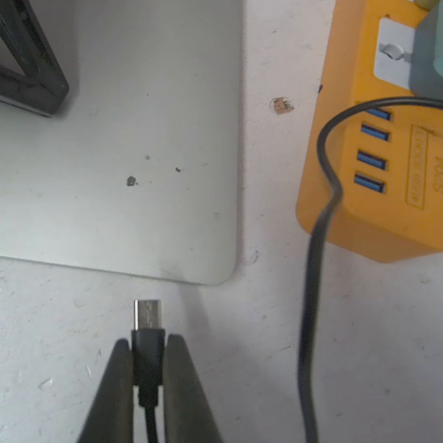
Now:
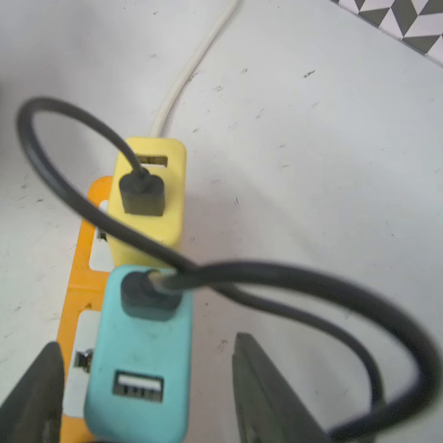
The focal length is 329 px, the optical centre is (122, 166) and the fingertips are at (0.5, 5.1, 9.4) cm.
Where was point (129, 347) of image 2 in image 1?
out of view
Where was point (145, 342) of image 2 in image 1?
out of view
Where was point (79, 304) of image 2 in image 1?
[379, 12]
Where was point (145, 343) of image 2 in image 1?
out of view
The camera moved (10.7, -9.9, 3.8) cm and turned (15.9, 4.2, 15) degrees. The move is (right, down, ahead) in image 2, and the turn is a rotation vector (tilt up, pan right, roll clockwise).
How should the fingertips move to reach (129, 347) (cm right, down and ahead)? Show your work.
In image 1: out of view, so can't triangulate
Depth ~ 8.1 cm
Right of the camera ~ 0.2 cm
Down from the camera ~ 4.2 cm
Offset = (right, down, depth) - fingertips = (0.2, 4.2, 8.1) - (0.5, 5.1, 9.4) = (-0.3, -0.9, -1.3) cm
If I closed now, would that point be between the fingertips? maybe
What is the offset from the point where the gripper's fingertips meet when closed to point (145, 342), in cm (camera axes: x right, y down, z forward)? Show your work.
In image 1: out of view, so can't triangulate
Depth ~ 8.2 cm
Right of the camera ~ 0.6 cm
Down from the camera ~ 4.1 cm
Offset = (right, down, depth) - fingertips = (0.6, 4.1, 8.2) - (0.5, 5.1, 9.4) = (0.1, -1.0, -1.2) cm
If I closed now, would that point be between the fingertips? maybe
